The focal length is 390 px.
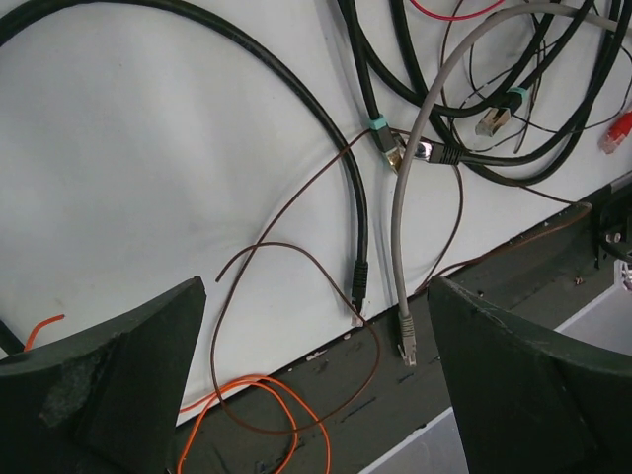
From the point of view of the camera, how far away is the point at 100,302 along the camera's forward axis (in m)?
0.188

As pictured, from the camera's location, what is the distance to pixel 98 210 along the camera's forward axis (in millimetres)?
178

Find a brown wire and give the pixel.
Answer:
(295,325)

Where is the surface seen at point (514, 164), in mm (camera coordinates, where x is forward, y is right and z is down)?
(272, 139, -54)

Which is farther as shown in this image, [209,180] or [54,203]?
[209,180]

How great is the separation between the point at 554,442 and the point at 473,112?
22.8 centimetres

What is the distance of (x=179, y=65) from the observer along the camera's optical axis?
17.8 cm

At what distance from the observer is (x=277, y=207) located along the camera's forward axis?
8.61 inches

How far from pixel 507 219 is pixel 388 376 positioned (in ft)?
0.519

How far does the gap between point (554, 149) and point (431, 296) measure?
0.822 feet

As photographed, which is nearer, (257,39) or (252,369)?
(257,39)

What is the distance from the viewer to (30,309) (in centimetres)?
17.5

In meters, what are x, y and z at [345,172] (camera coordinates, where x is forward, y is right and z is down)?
(0.233, 0.015, -0.041)

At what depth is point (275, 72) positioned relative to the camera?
19.9 centimetres

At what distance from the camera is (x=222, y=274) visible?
19.7 cm

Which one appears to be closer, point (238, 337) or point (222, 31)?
point (222, 31)

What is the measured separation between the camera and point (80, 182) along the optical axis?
0.563 ft

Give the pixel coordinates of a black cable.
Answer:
(330, 126)

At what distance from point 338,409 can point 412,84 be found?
0.225 meters
